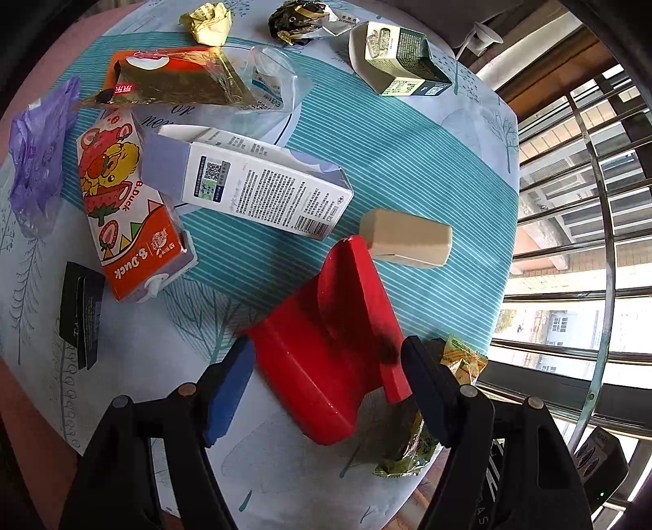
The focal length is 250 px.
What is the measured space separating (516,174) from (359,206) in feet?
0.77

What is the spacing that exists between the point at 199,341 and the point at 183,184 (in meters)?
0.10

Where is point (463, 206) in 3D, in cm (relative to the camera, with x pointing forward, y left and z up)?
(19.5, -12.4, 6.2)

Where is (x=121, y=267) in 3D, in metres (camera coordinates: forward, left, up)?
(0.101, 0.108, 0.005)

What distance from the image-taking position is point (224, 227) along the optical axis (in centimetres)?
15.0

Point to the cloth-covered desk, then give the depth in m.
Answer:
[407,162], 0.185 m

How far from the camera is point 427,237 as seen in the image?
5.20 inches

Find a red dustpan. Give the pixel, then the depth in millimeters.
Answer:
(326,347), 138 millimeters

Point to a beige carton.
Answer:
[407,242]

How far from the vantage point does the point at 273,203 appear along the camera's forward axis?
0.398ft

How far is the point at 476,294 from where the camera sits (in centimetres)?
19.0

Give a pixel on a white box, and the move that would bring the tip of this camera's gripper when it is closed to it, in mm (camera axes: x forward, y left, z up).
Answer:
(261, 183), offset (-17, 31, 80)

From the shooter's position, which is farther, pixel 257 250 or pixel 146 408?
pixel 257 250

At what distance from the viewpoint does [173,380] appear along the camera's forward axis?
13.4cm

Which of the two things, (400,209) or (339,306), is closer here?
(339,306)

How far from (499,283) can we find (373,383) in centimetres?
16.2

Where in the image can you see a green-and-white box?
(399,56)

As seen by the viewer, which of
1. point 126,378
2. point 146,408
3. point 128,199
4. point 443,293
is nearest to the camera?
point 146,408

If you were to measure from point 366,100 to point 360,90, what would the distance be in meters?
0.01

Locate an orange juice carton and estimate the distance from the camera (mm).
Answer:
[130, 212], 102 mm

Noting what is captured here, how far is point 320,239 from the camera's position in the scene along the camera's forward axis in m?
0.14

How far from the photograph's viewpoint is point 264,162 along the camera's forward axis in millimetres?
107

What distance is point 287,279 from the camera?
0.514ft
